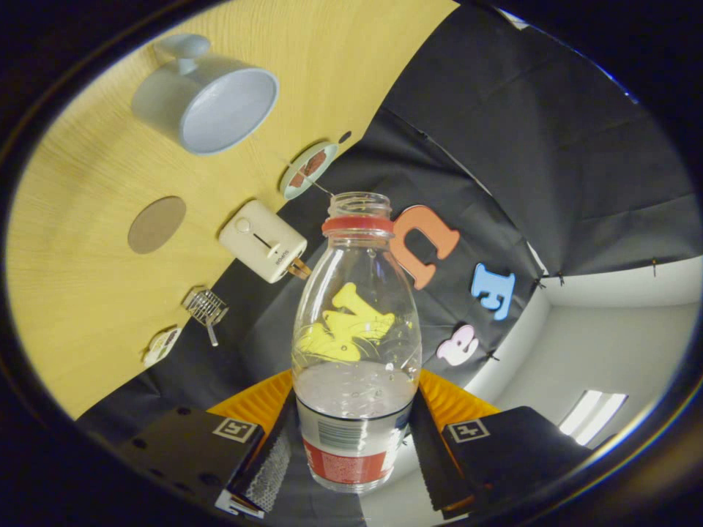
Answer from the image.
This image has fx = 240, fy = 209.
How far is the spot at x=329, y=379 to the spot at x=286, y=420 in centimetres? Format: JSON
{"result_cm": 3.1}
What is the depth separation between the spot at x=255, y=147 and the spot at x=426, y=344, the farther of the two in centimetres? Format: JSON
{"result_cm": 74.2}
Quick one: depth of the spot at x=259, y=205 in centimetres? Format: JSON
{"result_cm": 47.6}
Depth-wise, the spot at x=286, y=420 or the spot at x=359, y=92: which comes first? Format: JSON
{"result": "spot at x=286, y=420"}
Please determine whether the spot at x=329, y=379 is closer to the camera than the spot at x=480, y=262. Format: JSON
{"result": true}
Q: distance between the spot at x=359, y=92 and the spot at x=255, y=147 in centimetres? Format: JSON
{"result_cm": 26.3}
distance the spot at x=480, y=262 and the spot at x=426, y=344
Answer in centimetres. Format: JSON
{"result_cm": 53.6}
